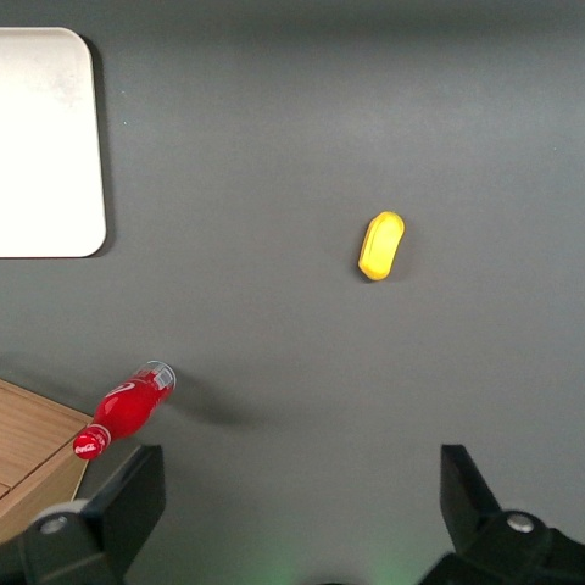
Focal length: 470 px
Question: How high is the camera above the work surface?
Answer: 59.8 centimetres

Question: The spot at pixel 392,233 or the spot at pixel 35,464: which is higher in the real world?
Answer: The spot at pixel 35,464

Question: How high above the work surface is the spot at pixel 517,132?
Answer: 0.0 centimetres

